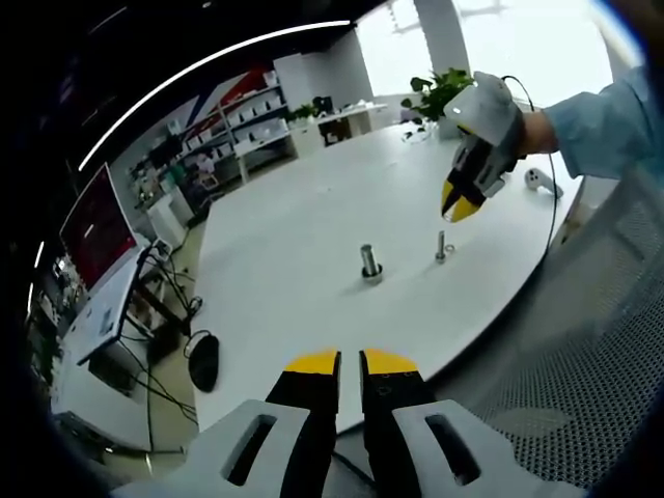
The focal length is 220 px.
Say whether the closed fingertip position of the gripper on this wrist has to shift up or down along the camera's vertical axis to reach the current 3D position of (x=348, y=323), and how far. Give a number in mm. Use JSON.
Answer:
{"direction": "down", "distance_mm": 56}

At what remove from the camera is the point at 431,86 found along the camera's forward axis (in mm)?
725

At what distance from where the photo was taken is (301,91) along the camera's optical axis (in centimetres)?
411.2

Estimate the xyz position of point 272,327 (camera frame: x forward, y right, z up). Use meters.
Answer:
(0.352, -0.125, -0.128)

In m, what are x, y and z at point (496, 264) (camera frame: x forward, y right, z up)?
(0.317, 0.264, -0.019)

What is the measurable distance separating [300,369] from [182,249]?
3672 mm

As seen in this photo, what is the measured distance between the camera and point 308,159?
109.2 centimetres

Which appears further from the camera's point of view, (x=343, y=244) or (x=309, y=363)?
(x=343, y=244)

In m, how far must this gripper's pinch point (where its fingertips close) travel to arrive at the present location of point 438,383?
0.191

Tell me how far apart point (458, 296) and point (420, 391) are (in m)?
0.275

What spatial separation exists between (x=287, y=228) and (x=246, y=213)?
0.978 ft

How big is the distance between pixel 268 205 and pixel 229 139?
4.868 m

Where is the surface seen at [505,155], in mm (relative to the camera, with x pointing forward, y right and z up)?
(185, 186, 113)

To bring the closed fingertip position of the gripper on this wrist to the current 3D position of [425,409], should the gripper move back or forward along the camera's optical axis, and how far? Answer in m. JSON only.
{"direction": "back", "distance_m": 0.069}

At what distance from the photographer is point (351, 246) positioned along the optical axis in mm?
454

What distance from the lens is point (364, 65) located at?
3204mm

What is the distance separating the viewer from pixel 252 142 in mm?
2706

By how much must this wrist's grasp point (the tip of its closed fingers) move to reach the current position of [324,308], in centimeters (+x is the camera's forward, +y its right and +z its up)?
(23.1, -3.1, -4.1)

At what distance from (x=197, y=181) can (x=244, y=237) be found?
4333 mm

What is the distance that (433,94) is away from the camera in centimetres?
74.0

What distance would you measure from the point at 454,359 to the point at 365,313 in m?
0.151

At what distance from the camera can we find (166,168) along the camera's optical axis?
2820 mm

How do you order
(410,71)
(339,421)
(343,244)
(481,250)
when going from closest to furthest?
(339,421), (481,250), (343,244), (410,71)

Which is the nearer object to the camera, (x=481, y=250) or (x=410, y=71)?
(x=481, y=250)

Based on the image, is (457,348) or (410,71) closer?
(457,348)

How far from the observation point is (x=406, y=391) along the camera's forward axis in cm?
6.8

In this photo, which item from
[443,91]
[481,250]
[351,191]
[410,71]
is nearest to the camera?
[481,250]
